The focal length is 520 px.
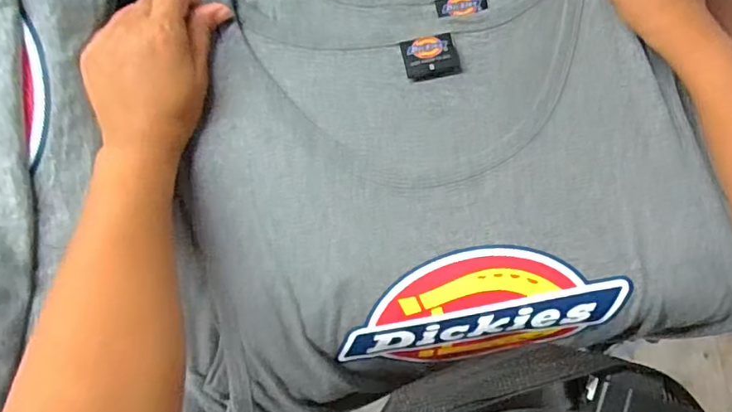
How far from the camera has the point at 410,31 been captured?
408mm

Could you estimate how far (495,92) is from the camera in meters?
0.396

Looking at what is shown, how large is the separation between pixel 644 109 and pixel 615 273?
0.422 ft

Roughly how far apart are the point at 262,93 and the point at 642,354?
1160mm

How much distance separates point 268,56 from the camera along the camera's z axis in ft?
1.367

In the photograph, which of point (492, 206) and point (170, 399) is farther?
point (492, 206)

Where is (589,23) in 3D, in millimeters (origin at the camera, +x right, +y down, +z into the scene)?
(175, -142, 386)

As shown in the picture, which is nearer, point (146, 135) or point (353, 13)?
point (146, 135)

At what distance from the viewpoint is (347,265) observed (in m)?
0.408

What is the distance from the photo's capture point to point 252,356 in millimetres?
418

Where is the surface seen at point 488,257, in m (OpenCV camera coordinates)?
(0.097, 0.040, 0.399)

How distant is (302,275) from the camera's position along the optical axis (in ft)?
1.344

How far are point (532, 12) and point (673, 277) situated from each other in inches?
9.20

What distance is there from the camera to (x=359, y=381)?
1.603 ft

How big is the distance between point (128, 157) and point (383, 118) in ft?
0.567

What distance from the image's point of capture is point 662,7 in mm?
333

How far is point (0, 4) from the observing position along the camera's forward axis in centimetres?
39.3

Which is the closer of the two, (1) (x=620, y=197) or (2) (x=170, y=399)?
(2) (x=170, y=399)

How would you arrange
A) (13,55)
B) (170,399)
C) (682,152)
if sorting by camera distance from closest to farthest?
(170,399)
(682,152)
(13,55)

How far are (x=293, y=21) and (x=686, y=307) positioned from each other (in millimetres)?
383

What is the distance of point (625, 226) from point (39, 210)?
16.90 inches

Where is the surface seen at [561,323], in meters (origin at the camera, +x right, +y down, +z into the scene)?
(0.160, 0.096, 0.403)

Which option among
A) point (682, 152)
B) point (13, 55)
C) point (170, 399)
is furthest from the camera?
point (13, 55)
